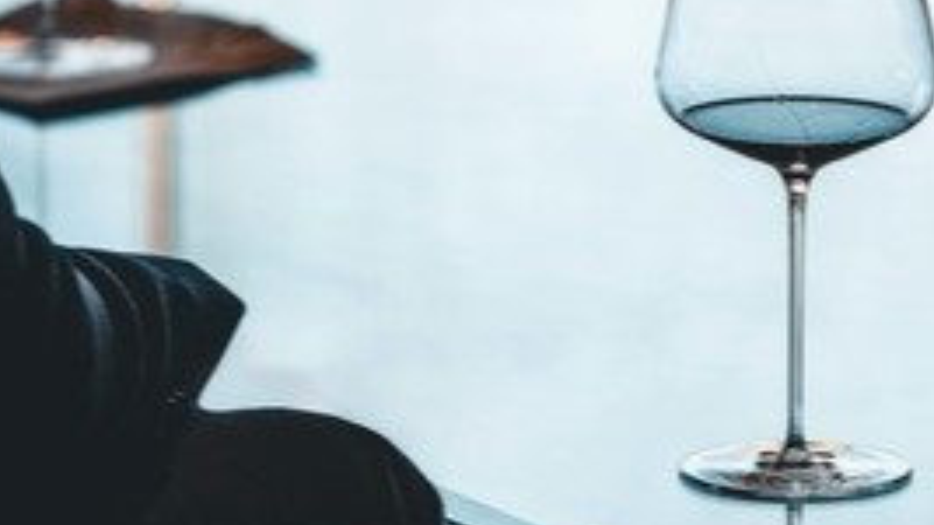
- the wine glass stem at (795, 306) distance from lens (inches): 88
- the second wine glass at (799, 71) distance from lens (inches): 87
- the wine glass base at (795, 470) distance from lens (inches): 88
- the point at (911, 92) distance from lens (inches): 87
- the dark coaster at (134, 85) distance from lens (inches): 111
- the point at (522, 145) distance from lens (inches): 107
